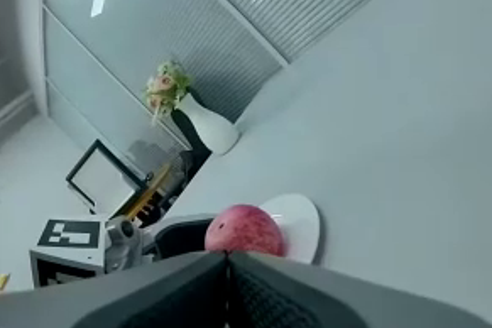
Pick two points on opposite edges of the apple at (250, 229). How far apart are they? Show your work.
True span ~ 6.7 cm
Edges: (209, 227), (280, 231)
Apparent span = sqrt((280 - 209)**2 + (231 - 227)**2) = 71 px
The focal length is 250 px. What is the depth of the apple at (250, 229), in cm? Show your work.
Depth = focal length * true span / apparent span = 250 * 6.7 / 71 = 23.6 cm
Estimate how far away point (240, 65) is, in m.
1.255
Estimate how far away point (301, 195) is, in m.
0.283
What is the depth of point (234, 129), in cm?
77.9
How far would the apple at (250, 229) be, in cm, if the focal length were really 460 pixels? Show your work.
Depth = focal length * true span / apparent span = 460 * 6.7 / 71 = 43.4 cm
